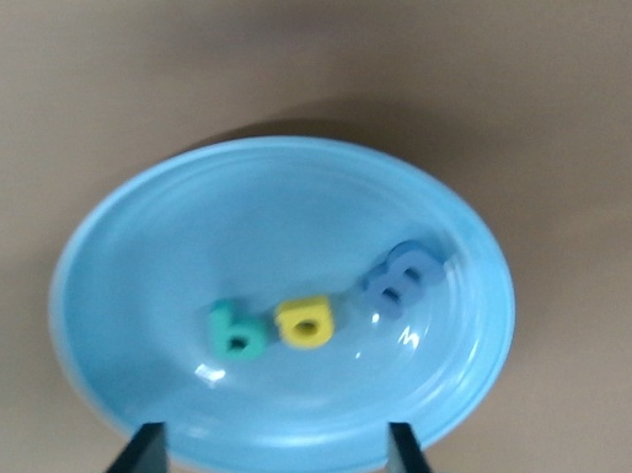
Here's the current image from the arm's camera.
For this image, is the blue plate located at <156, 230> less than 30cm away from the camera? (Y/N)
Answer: Y
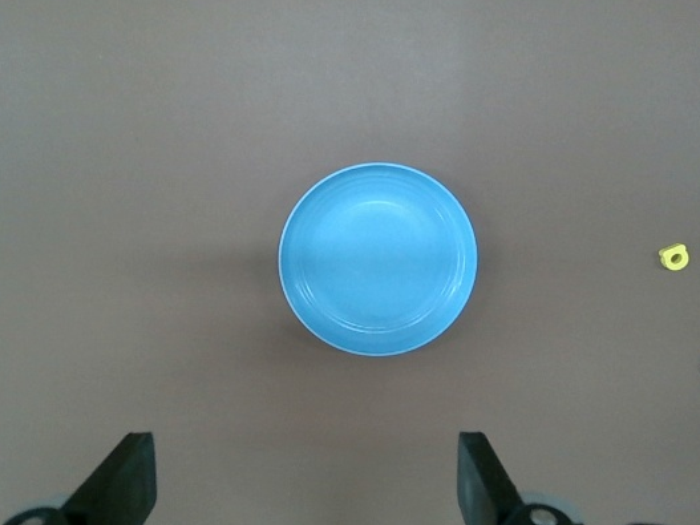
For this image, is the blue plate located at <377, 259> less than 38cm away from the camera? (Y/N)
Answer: N
